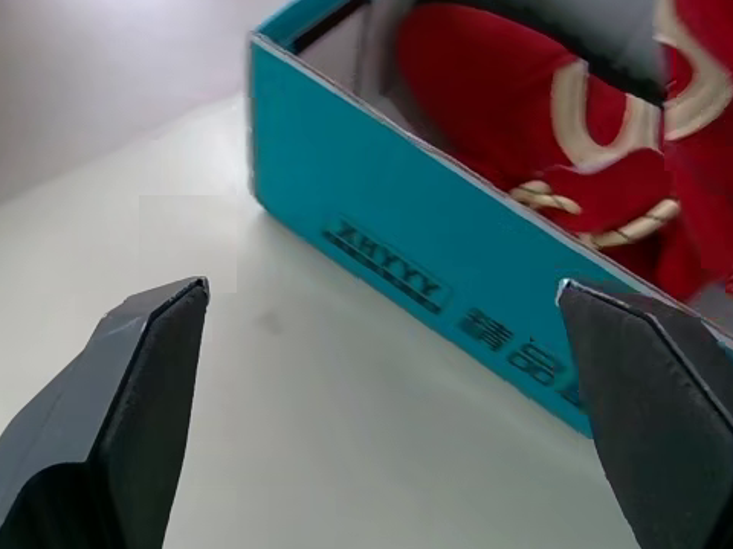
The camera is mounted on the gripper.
Please tell me the depth of the surface at column 355, row 44 as seen from the camera. Use centimeters. Return JSON.
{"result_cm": 21.9}
Which of the two, the surface at column 177, row 369 or the surface at column 594, row 275, is further from the camera? Return JSON.
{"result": "surface at column 594, row 275"}
what depth is the surface at column 411, row 174 at
Use centimeters. Return JSON.
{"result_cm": 16.6}
Camera distance of the surface at column 174, row 130 in centimeters? Return JSON.
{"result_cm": 24.5}
